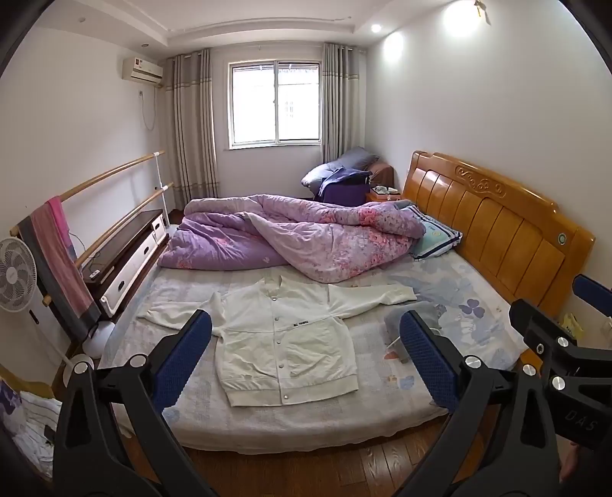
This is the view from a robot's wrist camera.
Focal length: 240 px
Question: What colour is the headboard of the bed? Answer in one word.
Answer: Brown

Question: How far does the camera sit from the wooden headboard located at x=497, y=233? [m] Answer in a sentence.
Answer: Measured from the camera, the wooden headboard located at x=497, y=233 is 1.07 m away.

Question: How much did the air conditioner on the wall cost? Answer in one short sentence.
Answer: The photo can't show what the air conditioner cost.

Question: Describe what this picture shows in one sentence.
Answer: A bedroom seen from above two dark gripper fingers, with a light jacket laid flat on a large bed, a bunched-up floral quilt behind it, and a window with curtains at the back.

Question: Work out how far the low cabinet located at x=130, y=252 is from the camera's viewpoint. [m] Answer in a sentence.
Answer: The camera sees the low cabinet located at x=130, y=252 at a depth of 1.78 m.

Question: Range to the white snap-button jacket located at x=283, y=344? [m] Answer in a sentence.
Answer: The white snap-button jacket located at x=283, y=344 has a depth from the camera of 0.86 m.

